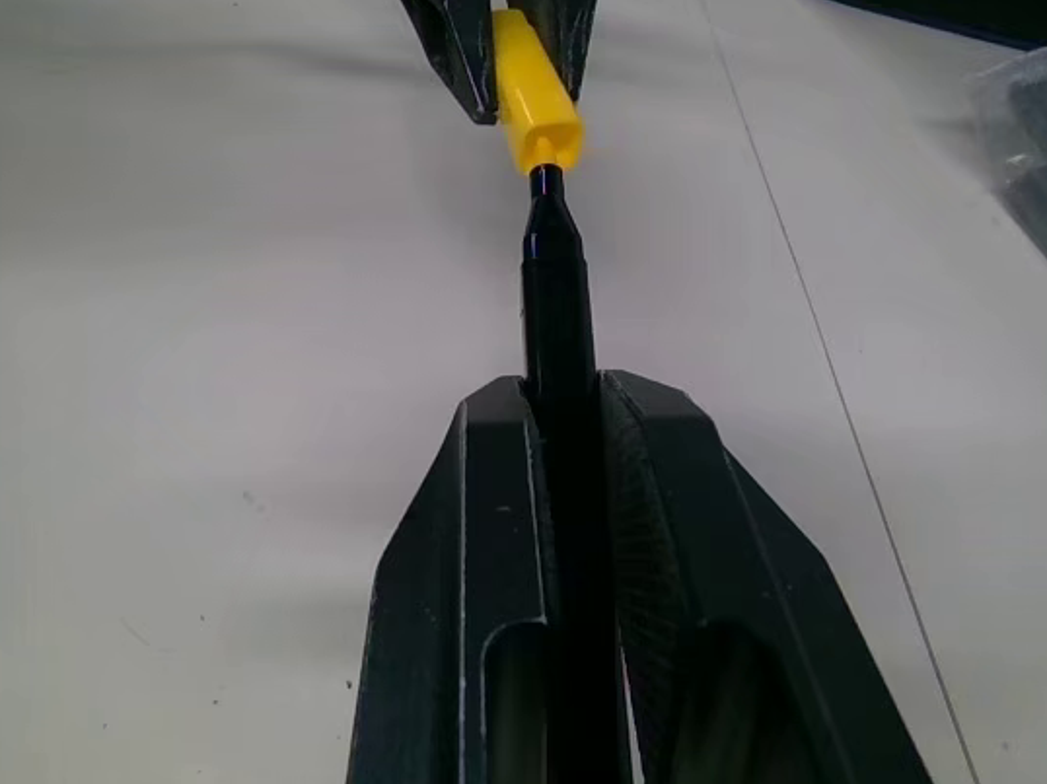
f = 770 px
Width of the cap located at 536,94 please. Something like 10mm.
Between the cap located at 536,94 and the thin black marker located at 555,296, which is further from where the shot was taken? Probably the cap.
